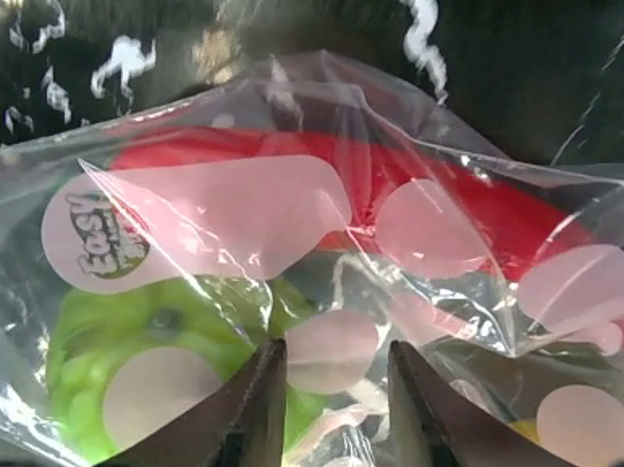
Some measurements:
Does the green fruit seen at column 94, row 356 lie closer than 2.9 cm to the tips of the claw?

No

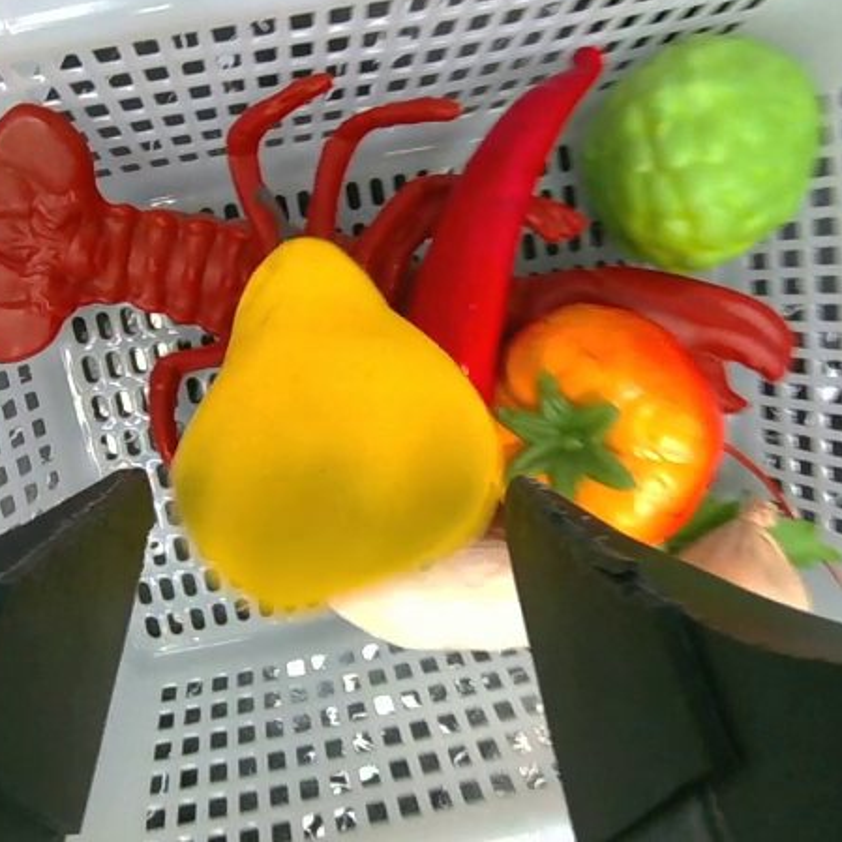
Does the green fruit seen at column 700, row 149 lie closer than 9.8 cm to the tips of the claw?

No

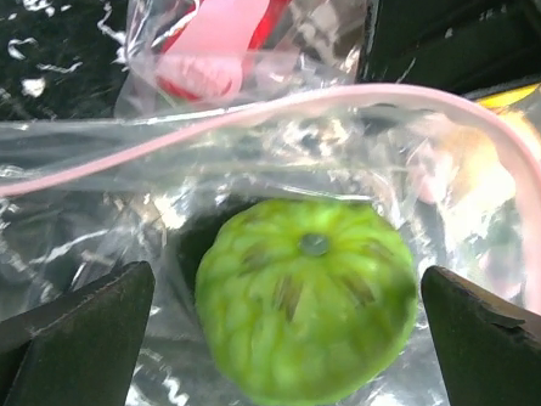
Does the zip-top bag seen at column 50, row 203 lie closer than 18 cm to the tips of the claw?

Yes

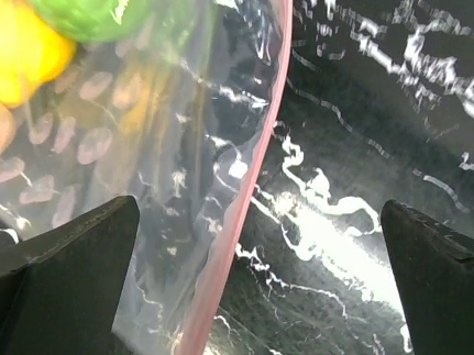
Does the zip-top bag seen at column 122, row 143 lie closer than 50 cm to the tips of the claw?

Yes

